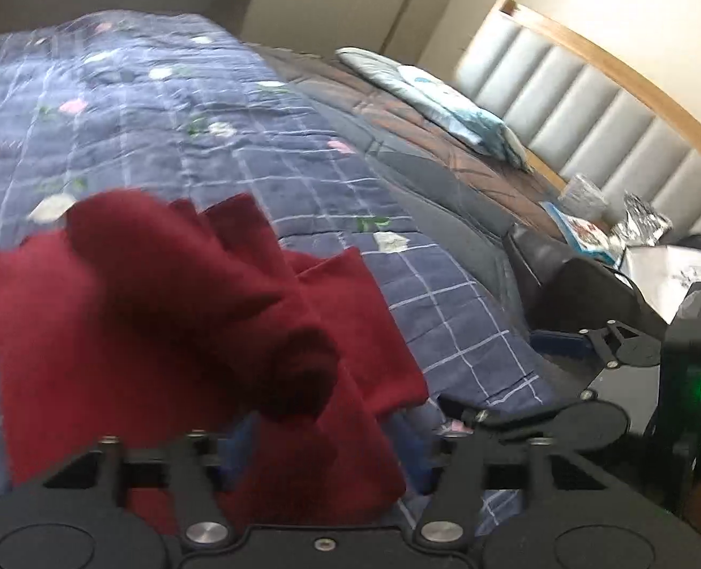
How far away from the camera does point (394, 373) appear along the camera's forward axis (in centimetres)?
28.8

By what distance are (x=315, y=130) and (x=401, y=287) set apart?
0.330 metres

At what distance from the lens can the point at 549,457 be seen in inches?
3.29

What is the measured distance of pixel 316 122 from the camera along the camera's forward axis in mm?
617

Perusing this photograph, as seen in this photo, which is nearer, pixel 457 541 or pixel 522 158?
pixel 457 541

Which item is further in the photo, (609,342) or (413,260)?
(413,260)

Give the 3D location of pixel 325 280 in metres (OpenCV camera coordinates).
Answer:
(-0.021, -0.003, 0.330)

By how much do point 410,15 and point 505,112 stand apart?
83.4 cm

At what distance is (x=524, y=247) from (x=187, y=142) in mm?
503

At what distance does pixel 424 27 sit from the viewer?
1831mm

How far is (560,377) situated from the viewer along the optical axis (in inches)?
18.68

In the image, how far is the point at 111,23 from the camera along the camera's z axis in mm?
695

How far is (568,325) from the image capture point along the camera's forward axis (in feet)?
1.621

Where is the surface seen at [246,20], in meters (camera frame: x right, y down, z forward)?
(-0.412, -1.137, 1.392)

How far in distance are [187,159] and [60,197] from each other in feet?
0.502

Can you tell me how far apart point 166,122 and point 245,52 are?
1.538 feet

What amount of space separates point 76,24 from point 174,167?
0.796 meters

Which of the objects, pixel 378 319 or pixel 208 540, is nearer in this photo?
pixel 208 540

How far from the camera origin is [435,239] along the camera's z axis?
0.583 metres

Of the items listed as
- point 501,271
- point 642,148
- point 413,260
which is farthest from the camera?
point 642,148

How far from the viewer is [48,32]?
25.86 inches

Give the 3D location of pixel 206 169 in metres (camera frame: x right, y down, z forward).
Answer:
(-0.160, -0.133, 0.421)

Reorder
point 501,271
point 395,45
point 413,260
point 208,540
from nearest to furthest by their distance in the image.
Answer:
1. point 208,540
2. point 413,260
3. point 501,271
4. point 395,45
